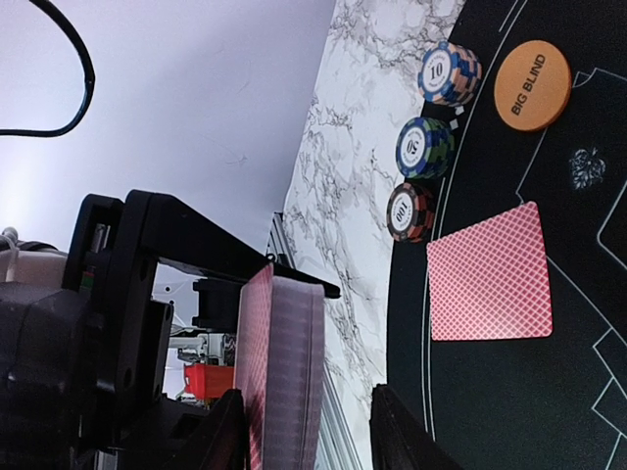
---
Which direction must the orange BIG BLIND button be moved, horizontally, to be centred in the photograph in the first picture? left
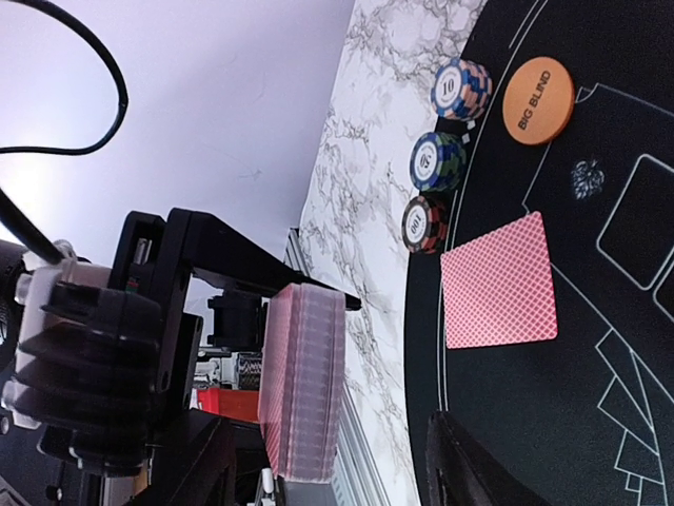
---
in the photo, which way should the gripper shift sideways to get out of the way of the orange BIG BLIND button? left
